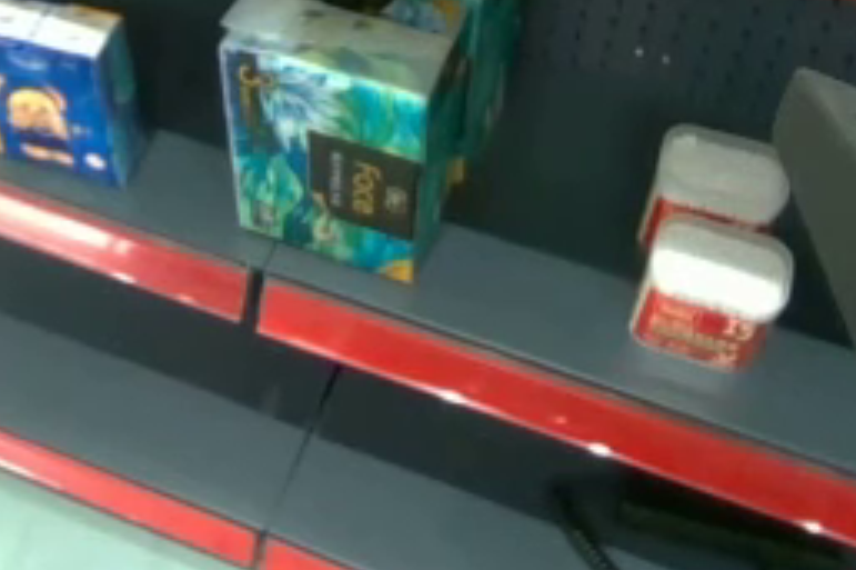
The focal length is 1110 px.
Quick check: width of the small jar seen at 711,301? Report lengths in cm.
7.8 cm
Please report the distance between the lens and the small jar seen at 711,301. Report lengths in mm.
658 mm
